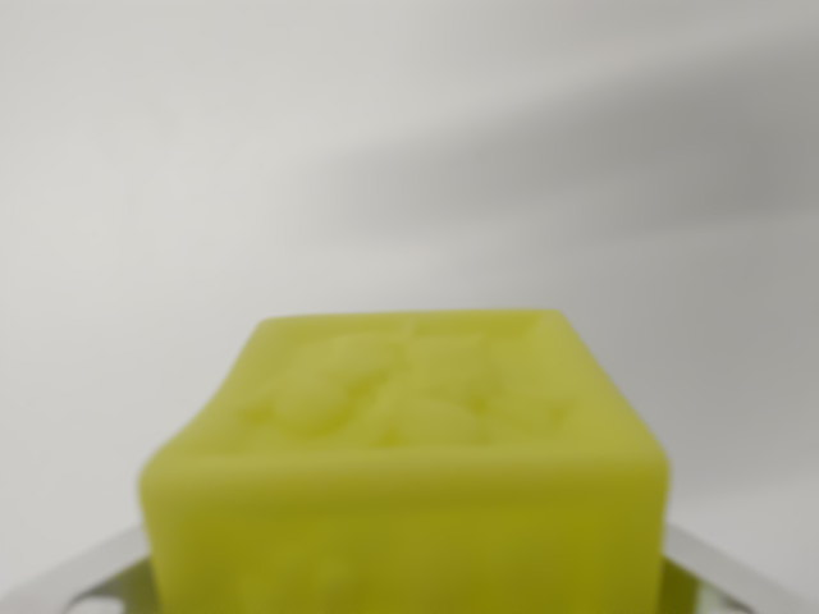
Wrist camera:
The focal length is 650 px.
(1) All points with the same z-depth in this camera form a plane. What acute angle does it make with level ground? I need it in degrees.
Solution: 16°
